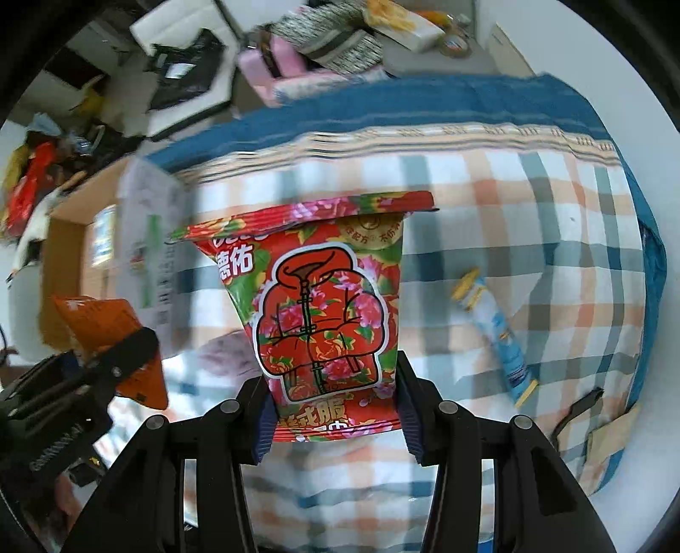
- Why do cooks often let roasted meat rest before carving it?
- So it keeps more of its juices
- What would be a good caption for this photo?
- A robot gripper holds a bright, floral-patterned packet above a checked cloth, with household clutter around it.
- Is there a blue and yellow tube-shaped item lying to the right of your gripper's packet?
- Yes, a blue and yellow tube-shaped item is lying there.
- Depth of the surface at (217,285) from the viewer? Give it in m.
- 0.263 metres
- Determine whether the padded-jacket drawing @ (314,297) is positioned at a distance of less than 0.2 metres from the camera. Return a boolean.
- true
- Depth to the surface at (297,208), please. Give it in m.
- 0.071 metres
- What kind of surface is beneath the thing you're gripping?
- A checked cloth with a blue border
